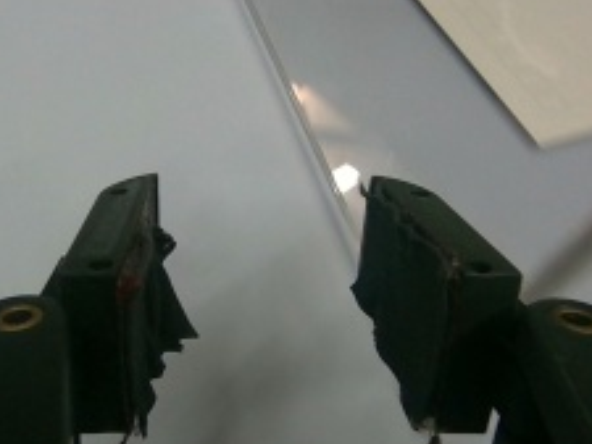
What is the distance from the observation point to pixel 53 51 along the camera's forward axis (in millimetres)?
185

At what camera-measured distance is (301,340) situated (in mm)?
141

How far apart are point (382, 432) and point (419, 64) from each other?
12.4 cm

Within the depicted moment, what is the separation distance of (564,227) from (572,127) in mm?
40

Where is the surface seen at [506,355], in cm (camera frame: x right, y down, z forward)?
(2.6, 1.7, 7.8)

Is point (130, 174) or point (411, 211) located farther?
point (130, 174)

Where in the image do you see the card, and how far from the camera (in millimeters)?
(561, 9), 228 millimeters

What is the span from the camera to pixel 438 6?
0.723 ft

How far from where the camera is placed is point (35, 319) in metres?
0.067

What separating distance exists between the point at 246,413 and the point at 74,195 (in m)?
0.076

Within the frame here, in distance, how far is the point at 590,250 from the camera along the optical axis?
0.168m

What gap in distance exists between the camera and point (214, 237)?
0.153 metres

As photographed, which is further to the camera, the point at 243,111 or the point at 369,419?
the point at 243,111

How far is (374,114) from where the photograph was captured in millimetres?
186

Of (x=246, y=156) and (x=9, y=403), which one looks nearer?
(x=9, y=403)

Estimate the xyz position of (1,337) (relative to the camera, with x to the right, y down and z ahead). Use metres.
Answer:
(-0.034, 0.014, 0.062)

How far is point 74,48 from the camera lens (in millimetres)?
186
